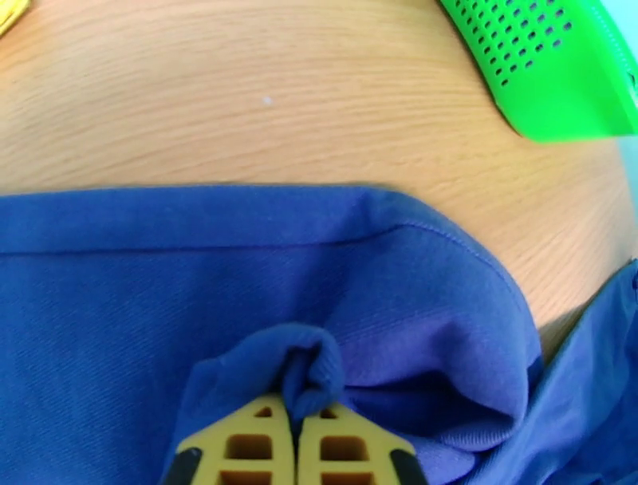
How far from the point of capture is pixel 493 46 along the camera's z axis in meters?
0.135

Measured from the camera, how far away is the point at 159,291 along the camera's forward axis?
0.099m

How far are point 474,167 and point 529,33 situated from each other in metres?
0.083

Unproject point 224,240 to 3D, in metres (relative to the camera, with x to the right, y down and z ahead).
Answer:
(-0.025, -0.002, 0.107)

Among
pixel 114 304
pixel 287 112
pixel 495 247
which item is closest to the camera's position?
pixel 114 304

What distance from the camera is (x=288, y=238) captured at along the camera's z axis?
4.41 inches

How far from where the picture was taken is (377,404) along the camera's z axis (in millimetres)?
106

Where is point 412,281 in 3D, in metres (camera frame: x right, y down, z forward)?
(0.036, 0.012, 0.104)

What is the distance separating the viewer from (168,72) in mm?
110

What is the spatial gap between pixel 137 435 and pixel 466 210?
162mm

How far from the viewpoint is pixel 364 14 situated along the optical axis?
14.0cm

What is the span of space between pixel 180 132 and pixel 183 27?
5.4 centimetres

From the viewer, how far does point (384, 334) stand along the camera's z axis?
0.099 m

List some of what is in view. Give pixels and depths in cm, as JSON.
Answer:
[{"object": "blue cloth", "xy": [307, 367], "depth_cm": 8.7}]

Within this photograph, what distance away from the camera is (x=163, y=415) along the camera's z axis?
0.303 feet

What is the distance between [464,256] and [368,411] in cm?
6.5

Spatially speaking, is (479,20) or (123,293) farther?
(479,20)

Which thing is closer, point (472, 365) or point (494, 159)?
point (472, 365)
